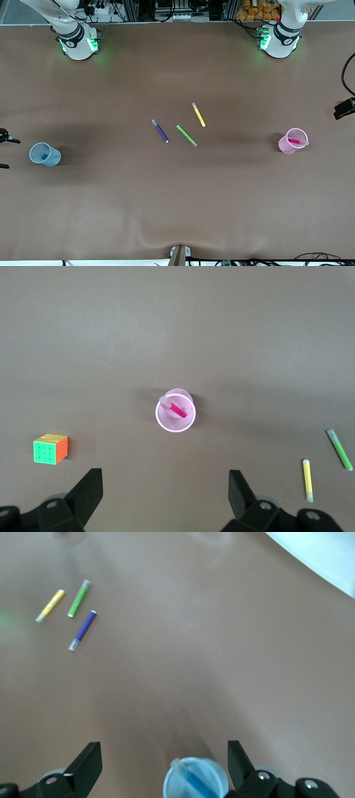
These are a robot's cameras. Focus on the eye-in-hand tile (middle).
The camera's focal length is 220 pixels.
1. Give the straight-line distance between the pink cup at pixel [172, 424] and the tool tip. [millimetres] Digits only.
366
